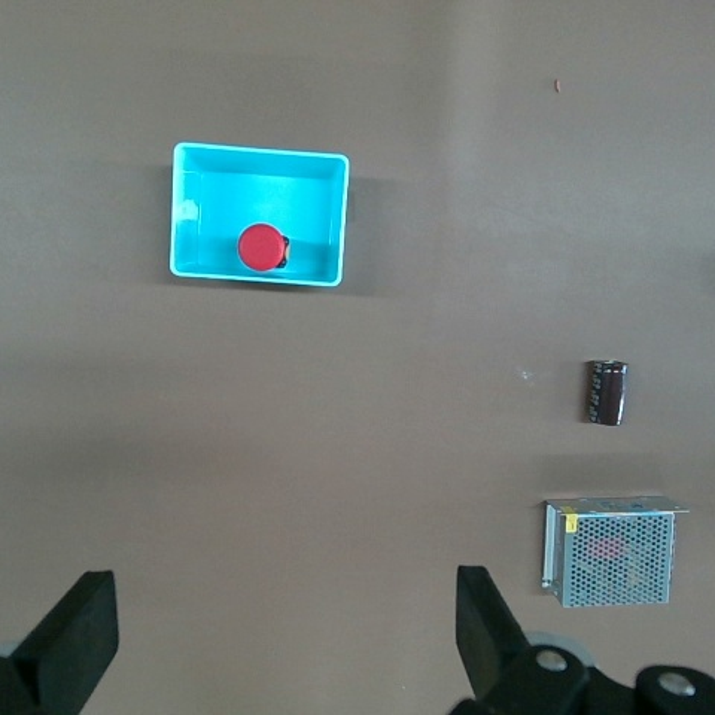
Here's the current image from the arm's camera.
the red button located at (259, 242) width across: 3.8 centimeters.
